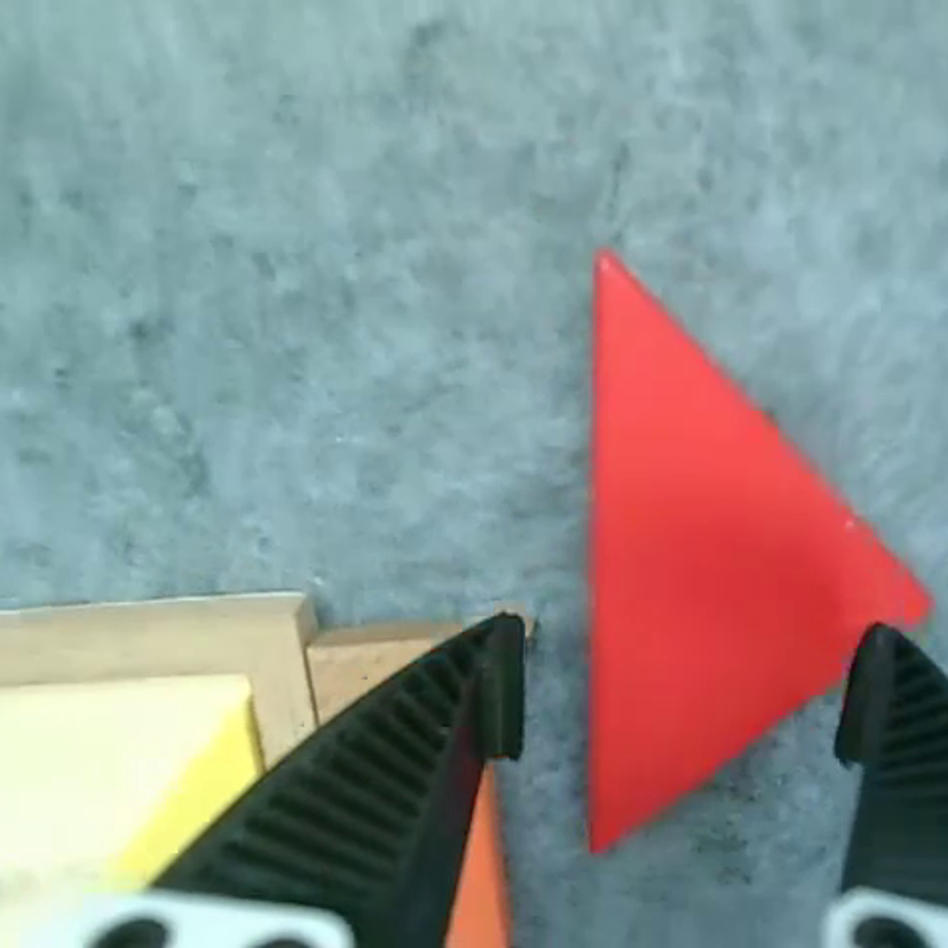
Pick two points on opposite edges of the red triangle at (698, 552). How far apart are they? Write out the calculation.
Physical span ≈ 4.3 cm
Opposite edges: (591, 552), (887, 552)
Span in the image = 887 - 591 = 296 px
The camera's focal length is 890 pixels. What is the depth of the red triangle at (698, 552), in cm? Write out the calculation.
Depth = focal length · physical span / span in the image = 890 · 4.3 / 296 = 12.9 cm
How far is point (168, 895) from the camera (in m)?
0.07
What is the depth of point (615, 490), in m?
0.13
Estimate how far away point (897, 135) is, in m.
0.12
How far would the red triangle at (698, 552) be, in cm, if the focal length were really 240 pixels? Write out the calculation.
Depth = focal length · physical span / span in the image = 240 · 4.3 / 296 = 3.5 cm
